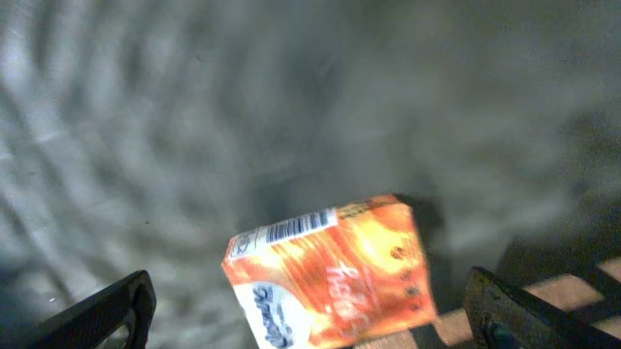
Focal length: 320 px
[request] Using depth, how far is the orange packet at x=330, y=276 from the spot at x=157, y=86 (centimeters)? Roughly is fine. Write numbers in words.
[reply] Ten centimetres.
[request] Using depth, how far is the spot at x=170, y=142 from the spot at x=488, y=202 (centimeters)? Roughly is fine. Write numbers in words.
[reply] Fourteen centimetres.
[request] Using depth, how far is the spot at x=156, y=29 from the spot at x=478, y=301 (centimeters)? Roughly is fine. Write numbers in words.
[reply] Fourteen centimetres.
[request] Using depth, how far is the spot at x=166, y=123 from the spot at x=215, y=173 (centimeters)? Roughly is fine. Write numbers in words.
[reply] Three centimetres.
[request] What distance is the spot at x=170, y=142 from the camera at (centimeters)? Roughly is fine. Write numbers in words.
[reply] Thirteen centimetres.
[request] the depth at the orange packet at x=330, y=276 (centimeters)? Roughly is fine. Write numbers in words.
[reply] Eleven centimetres.
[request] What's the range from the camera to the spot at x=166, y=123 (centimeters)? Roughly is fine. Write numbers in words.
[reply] Thirteen centimetres.
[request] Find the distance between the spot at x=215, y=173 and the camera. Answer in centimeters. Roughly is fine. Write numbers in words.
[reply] Fourteen centimetres.
